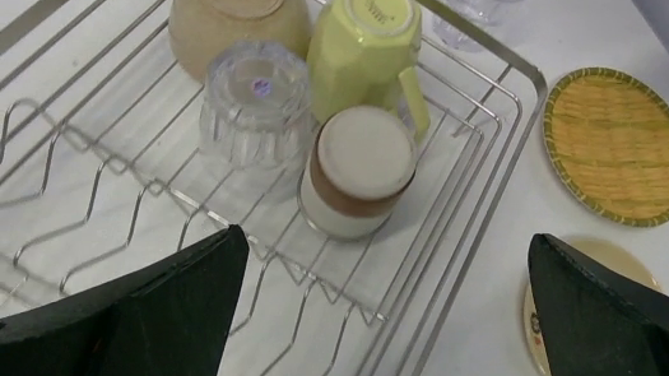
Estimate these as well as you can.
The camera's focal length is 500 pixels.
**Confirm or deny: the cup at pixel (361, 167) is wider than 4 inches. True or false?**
False.

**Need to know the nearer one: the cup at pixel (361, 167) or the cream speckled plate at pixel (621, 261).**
The cup.

